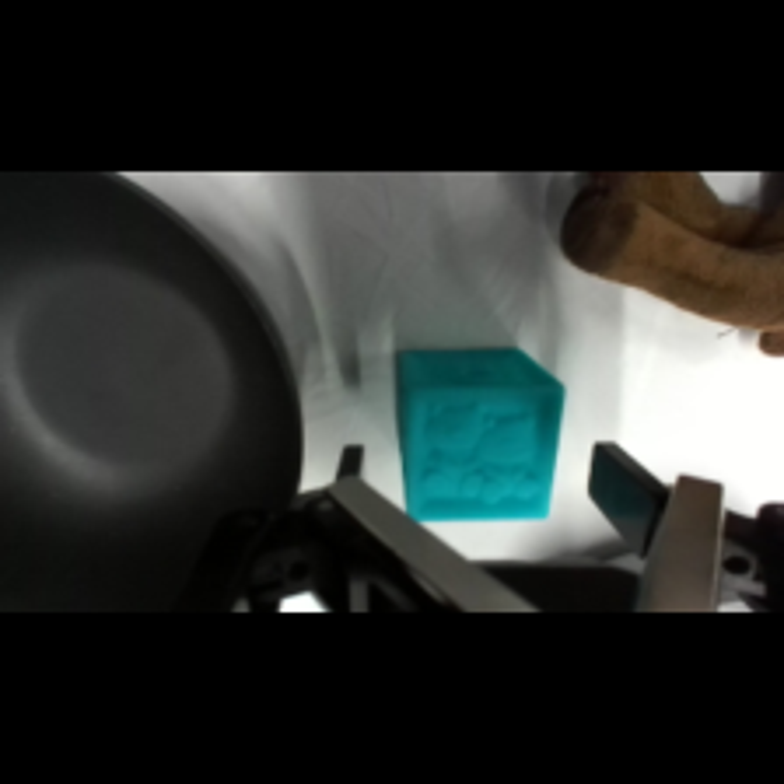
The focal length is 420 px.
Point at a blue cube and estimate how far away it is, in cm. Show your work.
Location: (481, 432)
Edge pixels: (400, 435), (558, 435)
Apparent size = 558 - 400 = 158 px
Actual size ≈ 5.7 cm
Depth = focal length × actual size / apparent size = 420 × 5.7 / 158 = 15.2 cm
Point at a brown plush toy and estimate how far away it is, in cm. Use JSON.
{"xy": [666, 236], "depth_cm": 14.5}
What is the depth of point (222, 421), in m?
0.194
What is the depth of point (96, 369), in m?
0.185
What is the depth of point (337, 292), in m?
0.179
